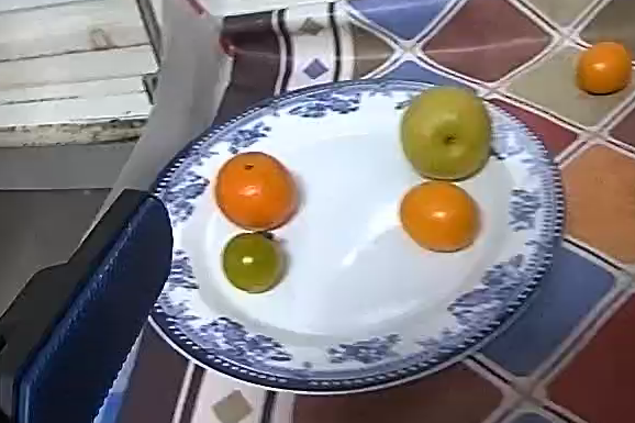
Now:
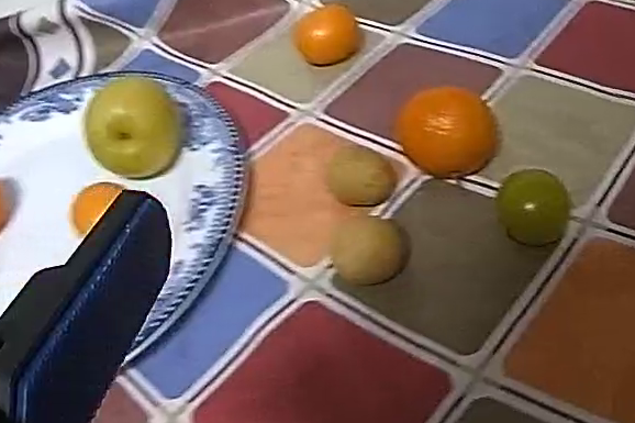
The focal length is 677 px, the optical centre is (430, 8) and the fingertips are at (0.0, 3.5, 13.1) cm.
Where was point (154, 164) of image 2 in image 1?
[468, 168]
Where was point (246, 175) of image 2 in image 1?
[561, 184]
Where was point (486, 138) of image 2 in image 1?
out of view
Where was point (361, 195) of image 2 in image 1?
out of view
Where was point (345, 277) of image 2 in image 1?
out of view
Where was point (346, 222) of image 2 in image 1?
out of view
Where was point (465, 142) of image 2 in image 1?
out of view
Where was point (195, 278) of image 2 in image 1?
[539, 271]
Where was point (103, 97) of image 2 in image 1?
[428, 102]
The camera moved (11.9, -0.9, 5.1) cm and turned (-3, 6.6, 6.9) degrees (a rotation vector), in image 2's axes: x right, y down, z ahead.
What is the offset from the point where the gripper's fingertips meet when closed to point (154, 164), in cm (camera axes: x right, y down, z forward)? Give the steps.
In image 1: (468, 168)
Lens distortion: too large to triangulate
Depth by eye ≈ 29.3 cm
Right of the camera ≈ -13.0 cm
Down from the camera ≈ 7.3 cm
Offset = (right, down, depth) - fingertips = (-13.0, 7.3, 29.3) - (0.0, 3.5, 13.1) = (-13.0, 3.8, 16.2) cm
Would closing now pinch that exact spot? no
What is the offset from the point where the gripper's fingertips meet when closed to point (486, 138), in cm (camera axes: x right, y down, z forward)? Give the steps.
In image 1: out of view, so can't triangulate
Depth by eye ≈ 27.1 cm
Right of the camera = (x - centre x) · depth / focal length = (486 - 430) · 27.1 / 677 = 2.2 cm
Down from the camera = (y - centre y) · depth / focal length = (138 - 8) · 27.1 / 677 = 5.2 cm
Offset = (right, down, depth) - fingertips = (2.2, 5.2, 27.1) - (0.0, 3.5, 13.1) = (2.2, 1.7, 14.0) cm
Would closing now pinch that exact spot? no
